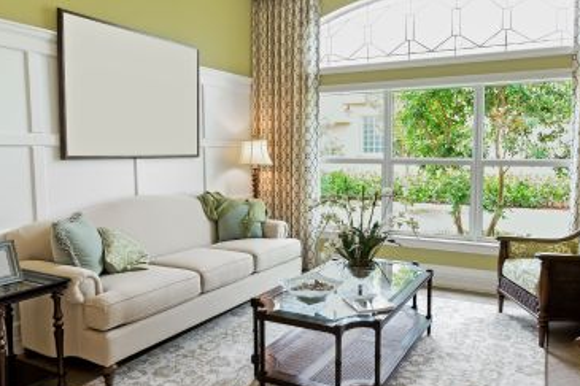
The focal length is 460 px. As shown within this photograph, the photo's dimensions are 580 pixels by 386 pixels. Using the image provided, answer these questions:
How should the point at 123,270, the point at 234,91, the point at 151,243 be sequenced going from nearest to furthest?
the point at 123,270 < the point at 151,243 < the point at 234,91

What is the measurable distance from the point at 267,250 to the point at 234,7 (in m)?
2.69

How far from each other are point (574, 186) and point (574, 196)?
81 mm

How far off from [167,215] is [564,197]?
11.6 feet

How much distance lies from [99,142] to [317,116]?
2160mm

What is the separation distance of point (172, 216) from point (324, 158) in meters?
1.88

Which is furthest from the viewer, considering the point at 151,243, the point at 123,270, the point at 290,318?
the point at 151,243

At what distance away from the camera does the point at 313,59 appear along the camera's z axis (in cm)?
484

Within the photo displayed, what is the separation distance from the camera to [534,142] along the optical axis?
403 cm

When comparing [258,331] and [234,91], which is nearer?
[258,331]

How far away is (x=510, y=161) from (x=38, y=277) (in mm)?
3823

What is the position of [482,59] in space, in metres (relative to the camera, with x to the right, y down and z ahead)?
(1.79, -1.24, 4.07)

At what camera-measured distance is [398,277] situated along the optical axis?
10.1 feet

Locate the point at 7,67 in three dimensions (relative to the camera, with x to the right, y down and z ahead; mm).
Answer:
(-1808, -815, 3196)

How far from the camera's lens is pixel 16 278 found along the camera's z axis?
2.76 meters

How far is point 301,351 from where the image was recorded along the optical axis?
113 inches

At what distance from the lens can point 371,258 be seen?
9.54ft

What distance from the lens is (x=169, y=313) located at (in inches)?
122

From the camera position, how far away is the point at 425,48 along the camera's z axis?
4.44 metres

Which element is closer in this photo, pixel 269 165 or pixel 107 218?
pixel 107 218

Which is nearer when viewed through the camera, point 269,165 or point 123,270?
point 123,270

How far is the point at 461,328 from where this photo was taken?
11.0ft

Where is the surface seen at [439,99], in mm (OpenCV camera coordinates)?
(1517, -949, 4476)
